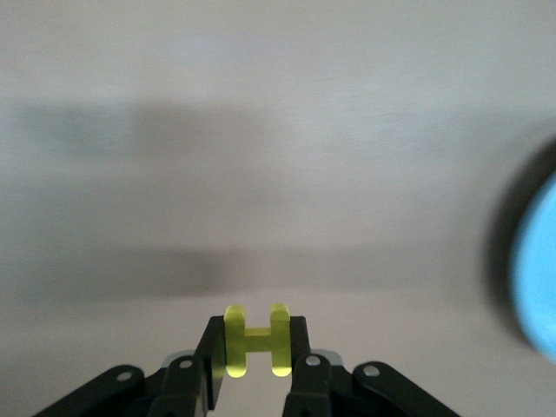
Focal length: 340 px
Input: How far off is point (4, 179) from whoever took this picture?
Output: 20.5 centimeters
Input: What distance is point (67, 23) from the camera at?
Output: 18.9 centimeters
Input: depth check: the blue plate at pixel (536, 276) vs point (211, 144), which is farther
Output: The blue plate at pixel (536, 276)
